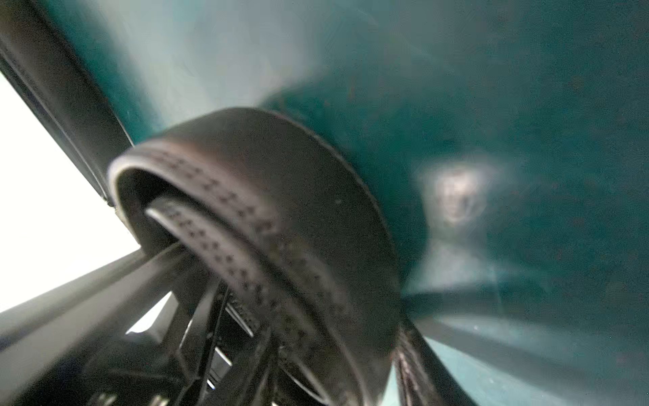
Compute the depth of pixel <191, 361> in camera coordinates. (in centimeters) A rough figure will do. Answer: 10 centimeters
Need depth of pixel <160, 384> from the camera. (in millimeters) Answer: 86 millimeters
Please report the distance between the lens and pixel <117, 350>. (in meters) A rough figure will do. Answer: 0.08 meters
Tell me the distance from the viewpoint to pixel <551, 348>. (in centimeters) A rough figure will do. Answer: 6 centimeters
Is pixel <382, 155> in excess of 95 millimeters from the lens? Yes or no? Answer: no
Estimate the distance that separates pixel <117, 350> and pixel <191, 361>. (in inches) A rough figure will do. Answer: 1 inch
